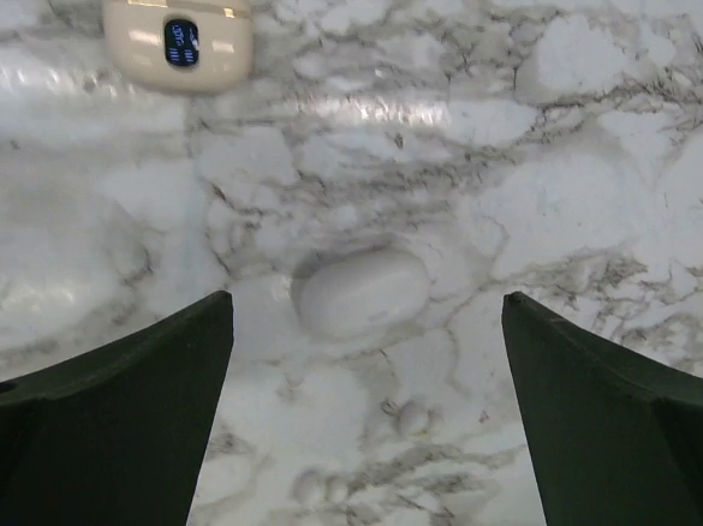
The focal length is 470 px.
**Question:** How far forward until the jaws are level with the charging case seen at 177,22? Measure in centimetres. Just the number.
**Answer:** 9.3

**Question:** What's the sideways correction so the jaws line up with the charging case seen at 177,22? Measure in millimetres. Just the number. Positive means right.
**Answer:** -72

